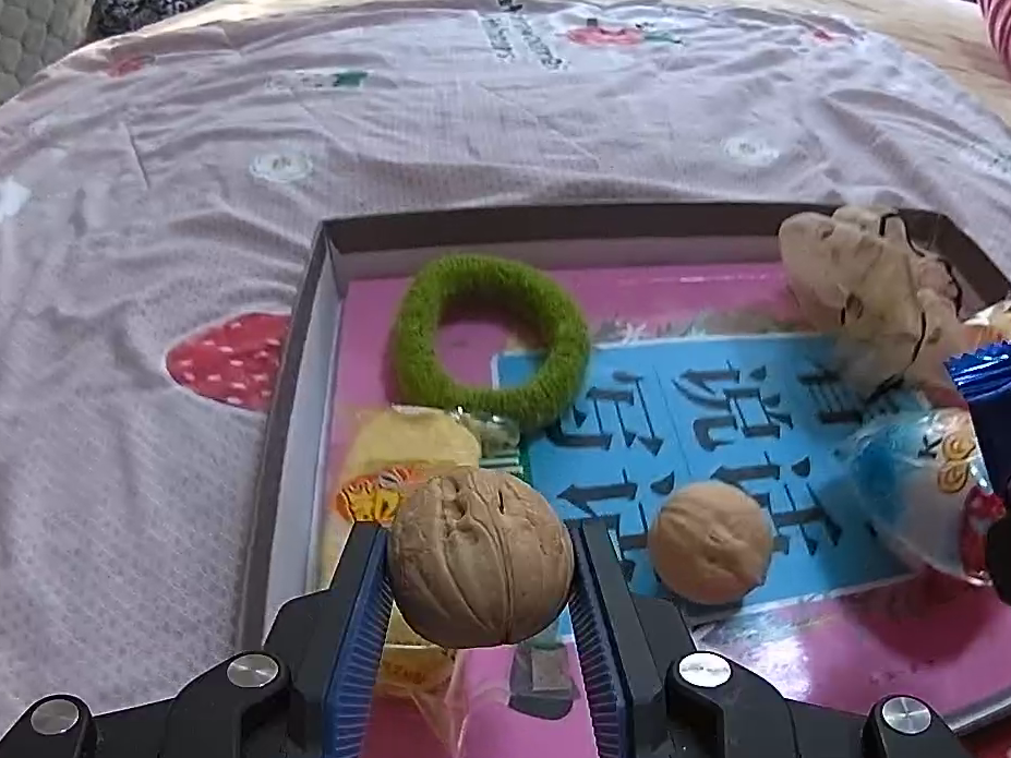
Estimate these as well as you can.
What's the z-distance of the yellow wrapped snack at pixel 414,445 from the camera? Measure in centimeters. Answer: It's about 18.7 centimeters away.
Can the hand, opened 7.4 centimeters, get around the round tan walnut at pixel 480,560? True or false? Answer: True
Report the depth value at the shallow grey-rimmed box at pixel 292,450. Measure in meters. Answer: 0.199 meters.
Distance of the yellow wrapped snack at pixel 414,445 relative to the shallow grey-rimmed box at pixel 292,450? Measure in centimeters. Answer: Straight line: 4.1 centimeters.
